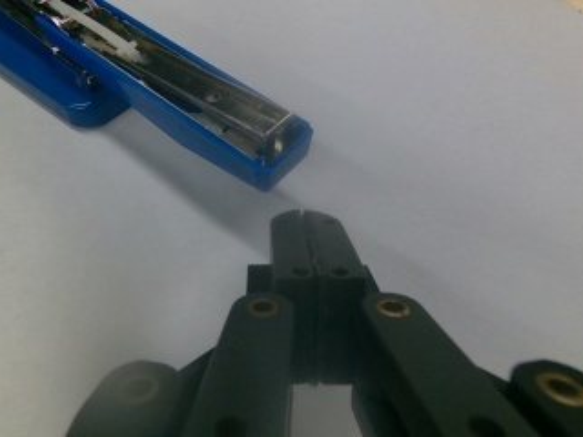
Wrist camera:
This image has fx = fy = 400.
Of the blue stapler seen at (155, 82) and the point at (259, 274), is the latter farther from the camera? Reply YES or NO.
NO
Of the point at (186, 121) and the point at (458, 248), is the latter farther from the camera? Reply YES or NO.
YES
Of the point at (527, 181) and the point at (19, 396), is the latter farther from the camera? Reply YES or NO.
NO
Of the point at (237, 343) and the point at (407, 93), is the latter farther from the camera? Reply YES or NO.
YES
